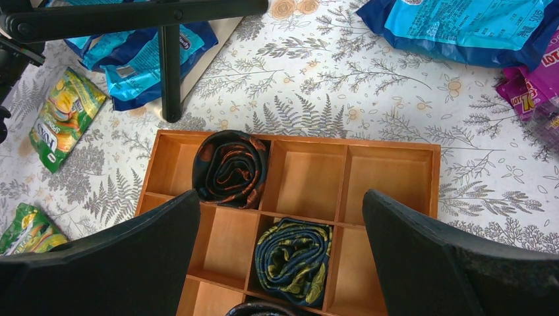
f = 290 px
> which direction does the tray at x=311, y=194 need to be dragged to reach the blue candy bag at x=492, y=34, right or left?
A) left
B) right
B
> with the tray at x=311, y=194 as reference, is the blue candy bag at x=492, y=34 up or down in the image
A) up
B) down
A
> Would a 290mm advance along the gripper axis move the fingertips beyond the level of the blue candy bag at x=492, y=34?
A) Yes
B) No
A
